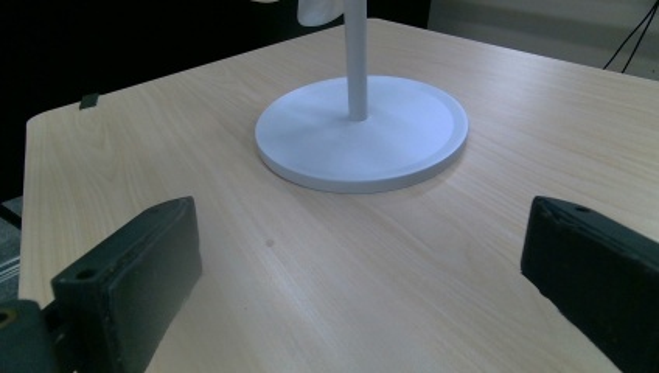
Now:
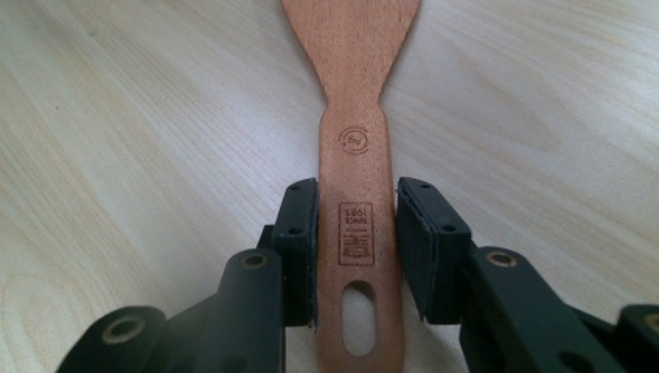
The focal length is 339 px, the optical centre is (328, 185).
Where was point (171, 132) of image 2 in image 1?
[340, 349]
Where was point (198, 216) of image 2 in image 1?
out of view
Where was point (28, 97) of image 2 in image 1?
[223, 294]
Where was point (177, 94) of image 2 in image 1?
[341, 311]
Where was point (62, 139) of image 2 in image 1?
[251, 339]
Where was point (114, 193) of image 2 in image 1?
out of view
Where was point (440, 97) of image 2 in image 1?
[567, 352]
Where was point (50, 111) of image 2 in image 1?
[240, 310]
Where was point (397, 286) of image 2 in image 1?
out of view
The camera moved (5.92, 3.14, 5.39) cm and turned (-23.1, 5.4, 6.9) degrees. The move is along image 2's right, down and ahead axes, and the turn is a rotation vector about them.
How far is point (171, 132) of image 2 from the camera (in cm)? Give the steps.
Match in image 1: (340, 349)
Lens distortion: small
Corrected for the turn = (340, 349) rotated by (23.1, -5.4, -6.9) degrees = (318, 201)
Shift in x = 318 - 171 = 147 px
Pixels from centre = 318 - 328 = -10 px
Depth = (focal length * move right - pixels from centre * move ahead) / shift = (339 * 5.92 - (-10) * 5.39) / 147 = (2006.88 - (-53.9)) / 147 = 2060.78 / 147 = 14.0 cm
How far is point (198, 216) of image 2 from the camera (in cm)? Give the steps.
Match in image 1: out of view, so can't triangulate
Depth ~ 12.1 cm
